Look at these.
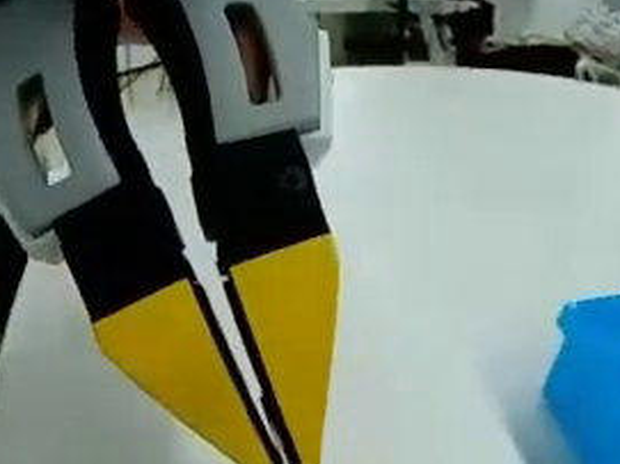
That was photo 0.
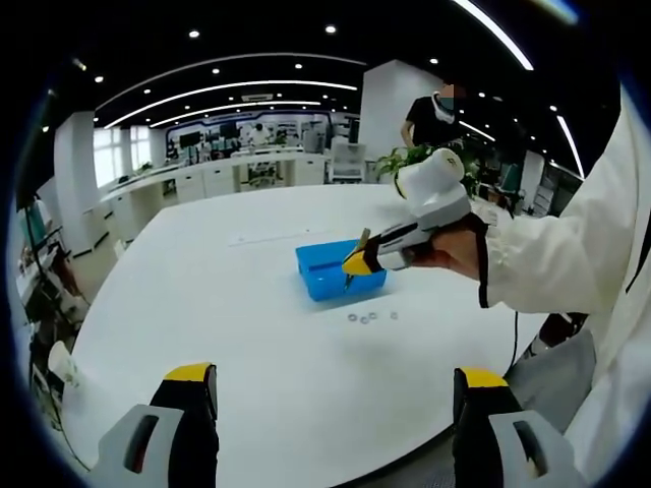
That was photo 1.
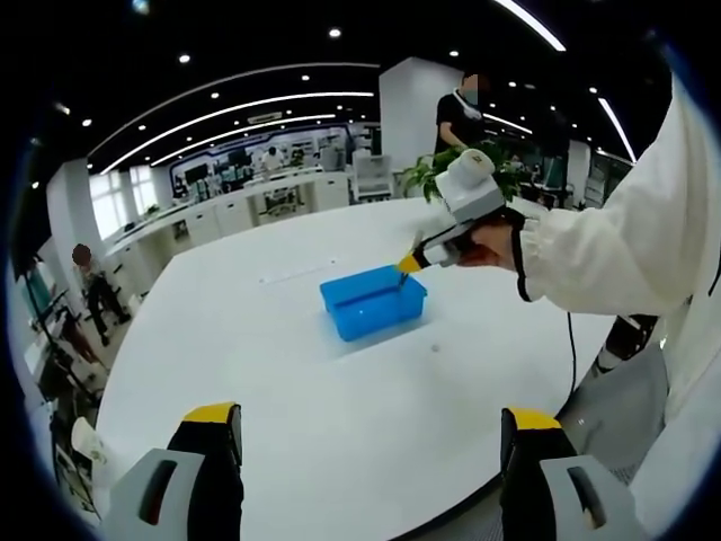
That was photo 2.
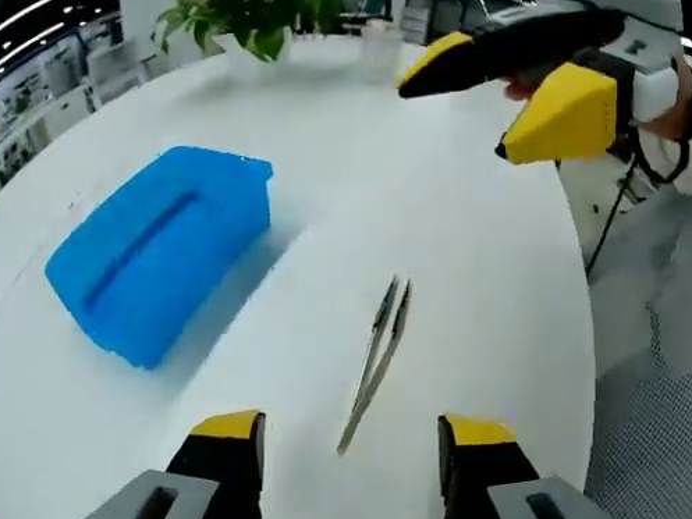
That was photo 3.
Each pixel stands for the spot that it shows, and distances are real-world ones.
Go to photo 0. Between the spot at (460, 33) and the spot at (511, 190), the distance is 2.23 meters.
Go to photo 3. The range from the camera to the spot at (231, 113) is 0.40 meters.
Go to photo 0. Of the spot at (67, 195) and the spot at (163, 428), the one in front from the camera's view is the spot at (67, 195).
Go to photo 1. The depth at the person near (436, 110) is 1.12 meters.
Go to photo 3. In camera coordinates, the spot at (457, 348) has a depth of 0.17 meters.
